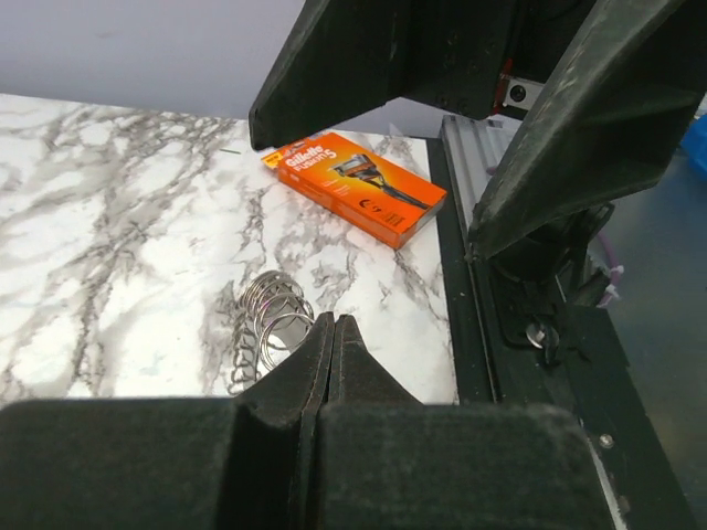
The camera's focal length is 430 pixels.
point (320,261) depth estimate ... 17.4 in
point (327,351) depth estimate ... 4.2 in
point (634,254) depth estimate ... 19.5 in
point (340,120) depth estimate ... 6.0 in
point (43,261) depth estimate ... 15.9 in
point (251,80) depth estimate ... 24.1 in
